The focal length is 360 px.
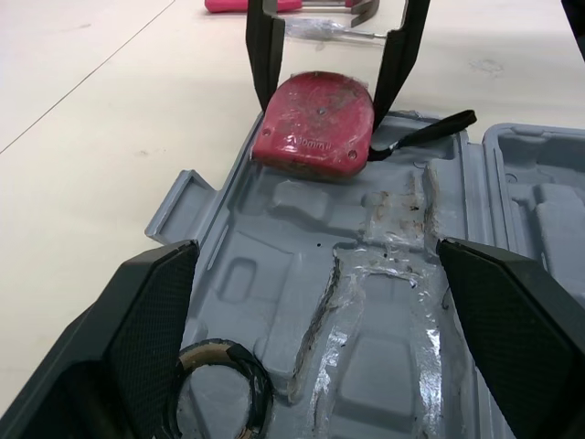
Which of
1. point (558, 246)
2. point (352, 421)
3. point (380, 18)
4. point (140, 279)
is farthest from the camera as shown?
point (380, 18)

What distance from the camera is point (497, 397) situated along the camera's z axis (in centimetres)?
7.5

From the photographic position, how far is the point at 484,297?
79 millimetres

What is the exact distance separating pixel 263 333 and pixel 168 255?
0.075 metres

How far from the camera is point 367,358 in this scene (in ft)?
0.445

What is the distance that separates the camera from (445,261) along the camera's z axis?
3.94 inches

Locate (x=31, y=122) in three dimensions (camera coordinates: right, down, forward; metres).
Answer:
(-0.220, -0.087, 0.298)

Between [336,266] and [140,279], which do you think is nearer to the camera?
[140,279]

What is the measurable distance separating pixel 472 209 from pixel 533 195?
1.39 inches

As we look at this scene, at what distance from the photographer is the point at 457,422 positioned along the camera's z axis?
0.118 m

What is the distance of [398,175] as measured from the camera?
0.198 meters

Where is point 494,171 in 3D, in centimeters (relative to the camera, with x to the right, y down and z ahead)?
(10.3, -2.7, 17.8)

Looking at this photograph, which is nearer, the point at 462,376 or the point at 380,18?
the point at 462,376

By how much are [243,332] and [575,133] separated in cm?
19.4

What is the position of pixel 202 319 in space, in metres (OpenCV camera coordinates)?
(-0.037, 0.040, 0.148)

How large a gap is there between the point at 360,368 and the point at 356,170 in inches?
3.49

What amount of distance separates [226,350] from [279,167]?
92 millimetres

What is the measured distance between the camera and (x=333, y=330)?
143 millimetres

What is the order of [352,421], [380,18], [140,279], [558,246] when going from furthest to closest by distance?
[380,18] > [558,246] > [352,421] > [140,279]

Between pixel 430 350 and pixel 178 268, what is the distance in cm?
10.1

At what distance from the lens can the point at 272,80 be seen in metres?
0.193

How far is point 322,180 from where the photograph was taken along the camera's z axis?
18.5cm

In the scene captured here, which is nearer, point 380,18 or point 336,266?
point 336,266
